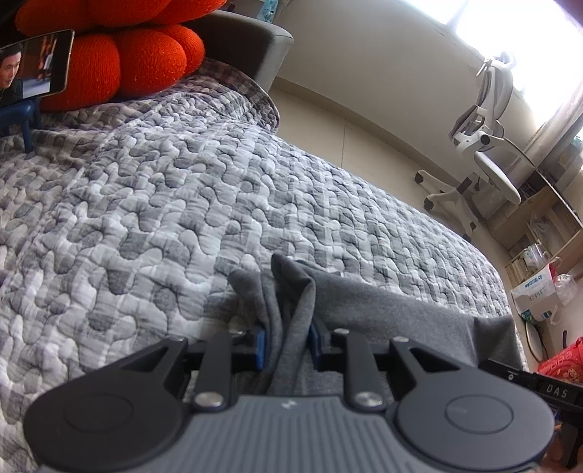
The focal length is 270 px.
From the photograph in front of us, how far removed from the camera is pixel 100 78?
215mm

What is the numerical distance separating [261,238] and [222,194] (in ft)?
0.17

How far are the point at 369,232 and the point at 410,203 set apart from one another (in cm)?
130.5

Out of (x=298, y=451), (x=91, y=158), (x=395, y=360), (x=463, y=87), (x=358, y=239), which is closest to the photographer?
(x=298, y=451)

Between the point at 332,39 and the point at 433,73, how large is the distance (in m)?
0.77

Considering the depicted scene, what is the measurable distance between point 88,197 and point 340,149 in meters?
1.49

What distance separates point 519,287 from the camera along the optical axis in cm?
132.8

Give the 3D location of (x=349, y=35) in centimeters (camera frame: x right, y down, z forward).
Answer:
(43.1, -154.2, 139.6)

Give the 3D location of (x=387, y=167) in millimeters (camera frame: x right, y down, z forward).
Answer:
(638, -571, 1597)

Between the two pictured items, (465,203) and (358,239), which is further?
(465,203)

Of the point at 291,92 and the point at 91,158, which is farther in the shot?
the point at 291,92

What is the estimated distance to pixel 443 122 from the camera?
168.1cm

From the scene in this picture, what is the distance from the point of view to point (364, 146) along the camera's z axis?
165.8cm

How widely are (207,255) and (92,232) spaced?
88mm

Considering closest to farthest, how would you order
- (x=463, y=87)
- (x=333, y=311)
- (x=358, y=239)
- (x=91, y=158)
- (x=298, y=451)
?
(x=298, y=451) < (x=333, y=311) < (x=91, y=158) < (x=358, y=239) < (x=463, y=87)

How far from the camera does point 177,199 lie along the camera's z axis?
0.20m

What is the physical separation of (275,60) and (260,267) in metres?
0.53

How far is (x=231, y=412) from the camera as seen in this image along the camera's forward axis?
5.6 centimetres

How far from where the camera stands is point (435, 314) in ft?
0.61

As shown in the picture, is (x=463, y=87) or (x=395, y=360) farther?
(x=463, y=87)

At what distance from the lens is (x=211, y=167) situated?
0.756 ft

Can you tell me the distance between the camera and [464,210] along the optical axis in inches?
58.42

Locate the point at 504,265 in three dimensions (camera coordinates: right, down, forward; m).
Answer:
(1.649, 0.073, 1.595)
